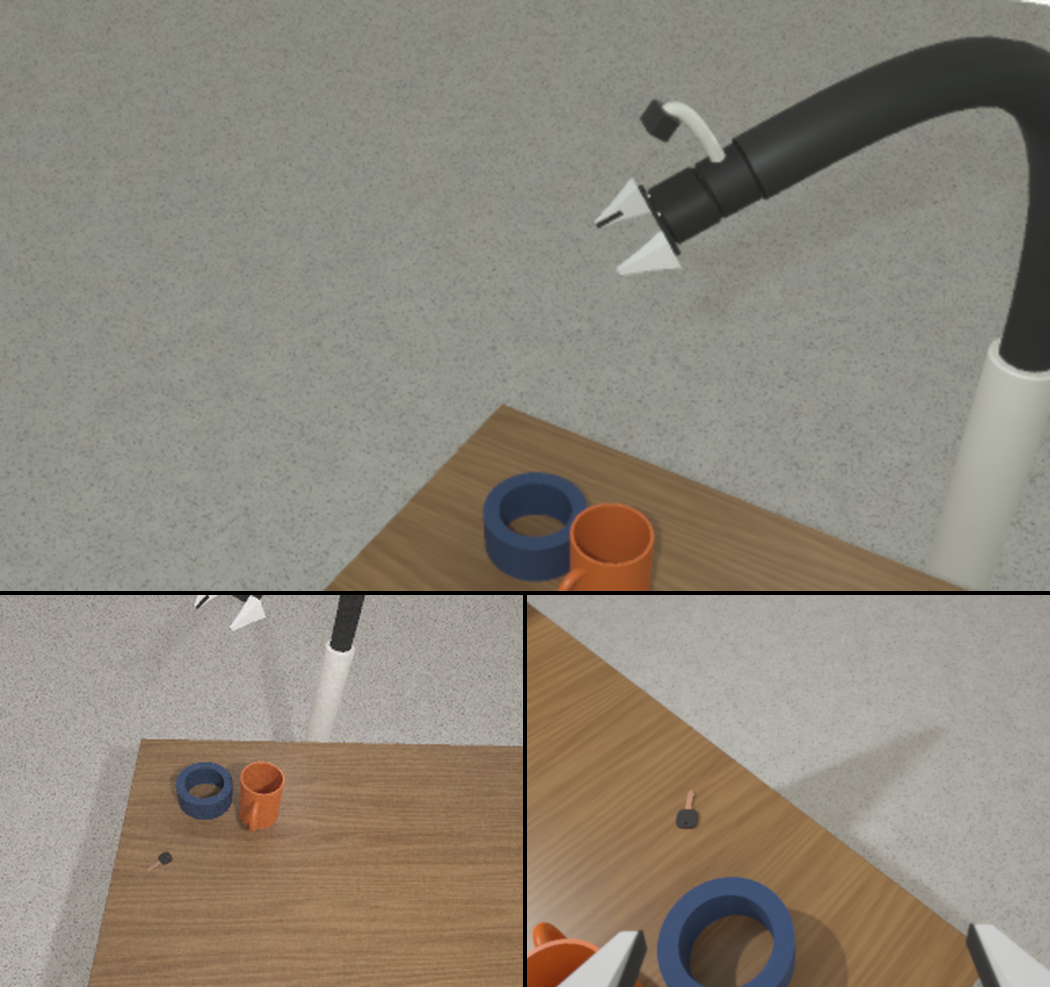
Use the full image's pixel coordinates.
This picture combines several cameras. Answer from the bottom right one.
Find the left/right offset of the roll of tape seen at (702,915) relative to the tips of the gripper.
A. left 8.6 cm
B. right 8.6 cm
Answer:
A
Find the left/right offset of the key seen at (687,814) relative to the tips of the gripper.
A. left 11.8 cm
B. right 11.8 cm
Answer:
A
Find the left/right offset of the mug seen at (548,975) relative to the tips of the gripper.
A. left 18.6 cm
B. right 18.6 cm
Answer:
A
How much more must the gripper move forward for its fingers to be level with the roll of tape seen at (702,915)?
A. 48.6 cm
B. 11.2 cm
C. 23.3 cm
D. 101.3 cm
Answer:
C
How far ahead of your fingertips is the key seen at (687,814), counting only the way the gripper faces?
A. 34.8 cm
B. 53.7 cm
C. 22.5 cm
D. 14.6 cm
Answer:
A
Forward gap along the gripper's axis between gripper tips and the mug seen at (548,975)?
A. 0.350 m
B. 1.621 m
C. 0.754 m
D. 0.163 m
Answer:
D
